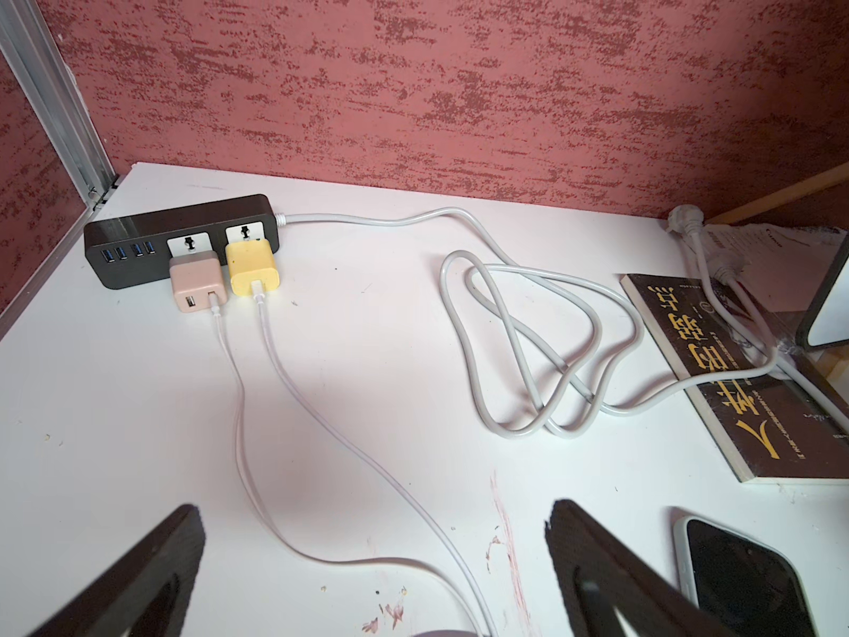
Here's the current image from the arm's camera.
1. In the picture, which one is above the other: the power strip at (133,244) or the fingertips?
the power strip at (133,244)
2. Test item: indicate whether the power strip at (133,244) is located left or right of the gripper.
left
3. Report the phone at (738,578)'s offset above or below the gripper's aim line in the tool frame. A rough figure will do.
0.16m down
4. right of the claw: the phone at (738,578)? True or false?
true
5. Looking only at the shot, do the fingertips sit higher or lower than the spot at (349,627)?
higher
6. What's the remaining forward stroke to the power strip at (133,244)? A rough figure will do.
about 0.23m
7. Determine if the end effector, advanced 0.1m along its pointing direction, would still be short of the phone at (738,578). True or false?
false
